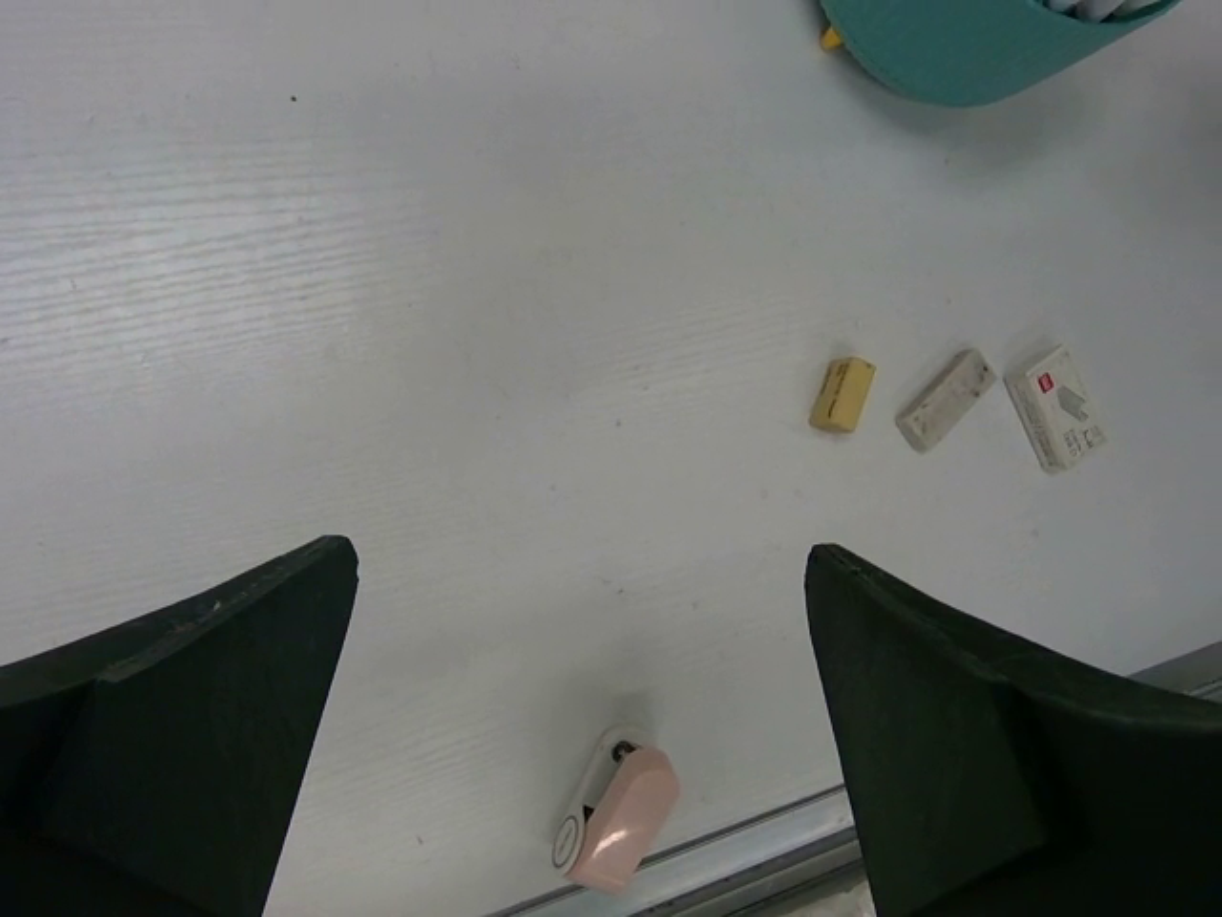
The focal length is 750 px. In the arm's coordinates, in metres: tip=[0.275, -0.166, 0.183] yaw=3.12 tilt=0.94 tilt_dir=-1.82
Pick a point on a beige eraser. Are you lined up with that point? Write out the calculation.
Beige eraser: at (846, 383)
Spot straight below the gripper: (471, 519)
Gap right in the picture ~ 0.162 m
Gap up in the picture ~ 0.061 m
Picture right, in the arm's axes = (cos(yaw), sin(yaw)) = (cos(3.12), sin(3.12)) = (-1.000, 0.022)
Picture up, in the arm's axes = (-sin(yaw), cos(yaw)) = (-0.022, -1.000)
Move = gap right * picture right + gap up * picture up = 0.162 * (-1.000, 0.022) + 0.061 * (-0.022, -1.000) = (-0.163, -0.057) m
Goal = tip + move = (0.275, -0.166) + (-0.163, -0.057) = (0.112, -0.223) m
Distance to move = sqrt((-0.163)**2 + (-0.057)**2) = 0.173 m
Lined up (within 0.02 m)? 0.173 >= 0.02, so no
